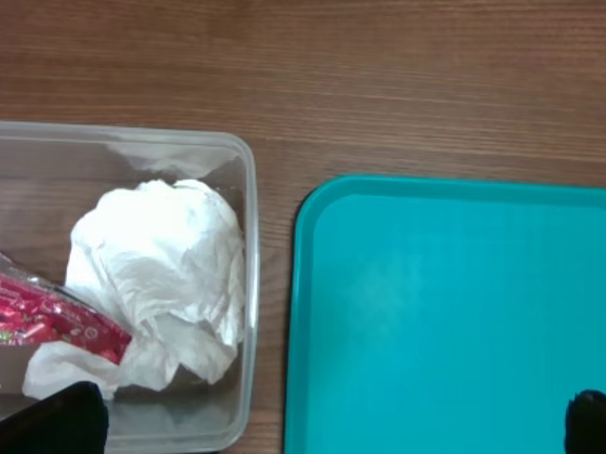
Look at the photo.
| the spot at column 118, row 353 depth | 35.0 centimetres |
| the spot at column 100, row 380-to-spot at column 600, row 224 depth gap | 5.6 centimetres |
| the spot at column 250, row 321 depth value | 28.2 centimetres |
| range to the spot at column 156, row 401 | 36.0 centimetres |
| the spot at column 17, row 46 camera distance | 39.9 centimetres |
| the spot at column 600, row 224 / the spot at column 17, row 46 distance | 50.4 centimetres |
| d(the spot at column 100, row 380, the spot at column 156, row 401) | 4.3 centimetres |
